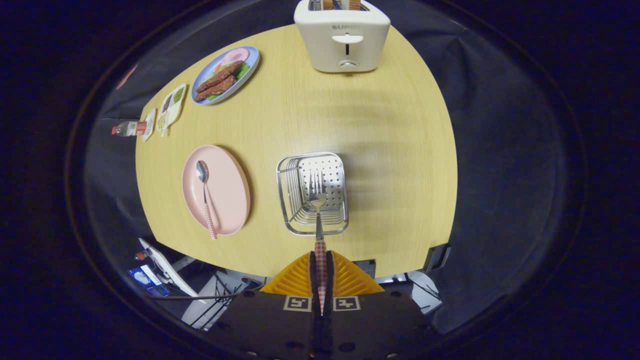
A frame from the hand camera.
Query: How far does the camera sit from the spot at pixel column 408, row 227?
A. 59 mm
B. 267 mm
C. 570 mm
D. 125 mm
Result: B
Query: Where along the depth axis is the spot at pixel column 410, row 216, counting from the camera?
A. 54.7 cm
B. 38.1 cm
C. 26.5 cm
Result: C
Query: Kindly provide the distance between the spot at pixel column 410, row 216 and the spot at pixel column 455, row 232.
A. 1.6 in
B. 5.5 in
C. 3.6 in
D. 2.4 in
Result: B
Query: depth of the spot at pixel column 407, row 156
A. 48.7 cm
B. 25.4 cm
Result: B
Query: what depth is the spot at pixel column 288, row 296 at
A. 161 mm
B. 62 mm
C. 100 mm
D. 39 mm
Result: B
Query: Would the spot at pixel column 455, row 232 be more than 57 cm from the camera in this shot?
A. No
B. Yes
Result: A
